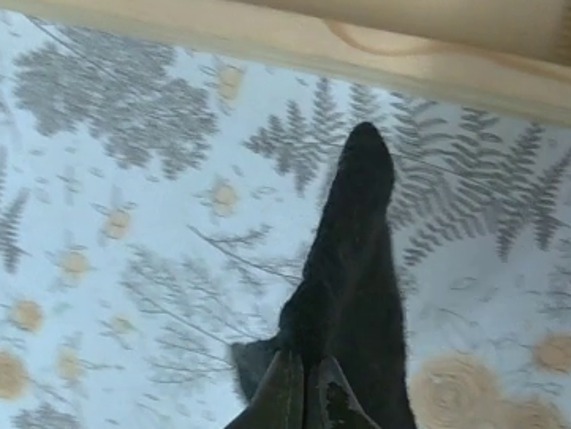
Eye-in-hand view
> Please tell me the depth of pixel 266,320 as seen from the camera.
353 millimeters
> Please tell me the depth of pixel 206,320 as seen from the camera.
361 millimeters
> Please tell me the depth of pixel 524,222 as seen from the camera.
320 millimeters
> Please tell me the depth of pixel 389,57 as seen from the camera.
284 millimeters
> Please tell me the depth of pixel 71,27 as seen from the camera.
377 millimeters
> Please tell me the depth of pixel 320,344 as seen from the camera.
143 millimeters
